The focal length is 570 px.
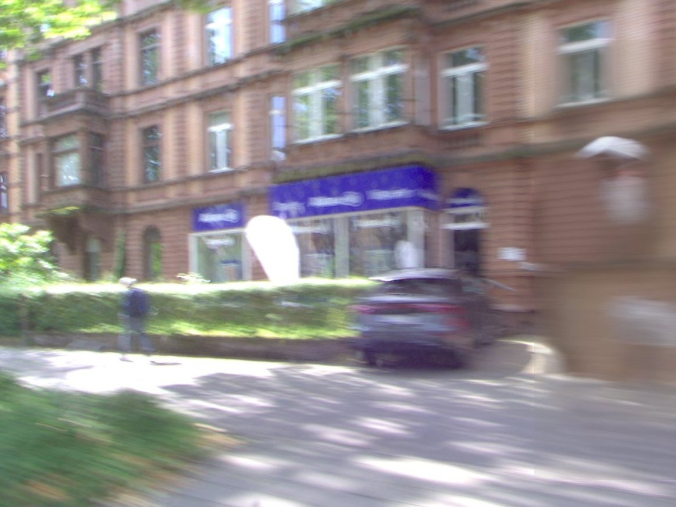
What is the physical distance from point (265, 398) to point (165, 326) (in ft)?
22.1

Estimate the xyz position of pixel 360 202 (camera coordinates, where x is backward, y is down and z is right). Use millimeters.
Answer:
(-15944, -1358, 628)

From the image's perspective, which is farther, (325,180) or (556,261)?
(325,180)

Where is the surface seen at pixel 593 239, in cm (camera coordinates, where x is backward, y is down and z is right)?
(-1490, -35, 663)

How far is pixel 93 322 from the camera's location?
14.8 metres

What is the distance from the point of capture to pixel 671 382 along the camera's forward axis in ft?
26.3

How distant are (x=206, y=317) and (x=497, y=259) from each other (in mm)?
7754

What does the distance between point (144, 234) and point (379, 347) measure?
16.3 meters

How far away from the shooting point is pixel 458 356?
924 cm

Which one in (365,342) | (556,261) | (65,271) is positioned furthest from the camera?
(65,271)

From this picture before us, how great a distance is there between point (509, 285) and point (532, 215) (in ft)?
6.10

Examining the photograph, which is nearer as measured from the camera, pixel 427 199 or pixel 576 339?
pixel 576 339

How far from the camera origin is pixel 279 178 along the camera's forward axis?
57.3 feet

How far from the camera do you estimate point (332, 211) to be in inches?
646

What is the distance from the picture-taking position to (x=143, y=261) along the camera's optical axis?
75.8ft

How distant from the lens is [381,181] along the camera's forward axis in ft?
51.2

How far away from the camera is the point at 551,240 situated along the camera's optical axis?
15453 mm

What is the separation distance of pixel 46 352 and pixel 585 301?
13.8 m

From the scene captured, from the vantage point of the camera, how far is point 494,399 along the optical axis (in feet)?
23.5

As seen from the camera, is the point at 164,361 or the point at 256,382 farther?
the point at 164,361

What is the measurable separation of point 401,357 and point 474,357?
4.57ft

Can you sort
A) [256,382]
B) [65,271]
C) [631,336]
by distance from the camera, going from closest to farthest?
[256,382] → [631,336] → [65,271]

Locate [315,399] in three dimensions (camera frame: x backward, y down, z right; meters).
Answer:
(-7.36, 1.84, -0.29)
